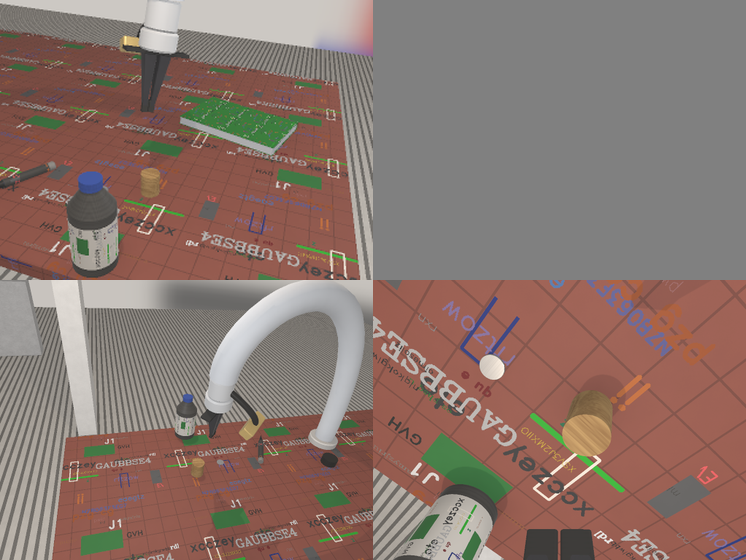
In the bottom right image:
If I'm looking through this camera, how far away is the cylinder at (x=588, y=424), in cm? 20.8 cm
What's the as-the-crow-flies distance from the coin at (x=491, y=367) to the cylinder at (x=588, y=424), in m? 0.092 m
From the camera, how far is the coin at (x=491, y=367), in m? 0.242 m
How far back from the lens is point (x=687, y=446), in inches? 9.8 in
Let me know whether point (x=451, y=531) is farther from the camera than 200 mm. yes
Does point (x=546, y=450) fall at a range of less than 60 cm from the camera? yes
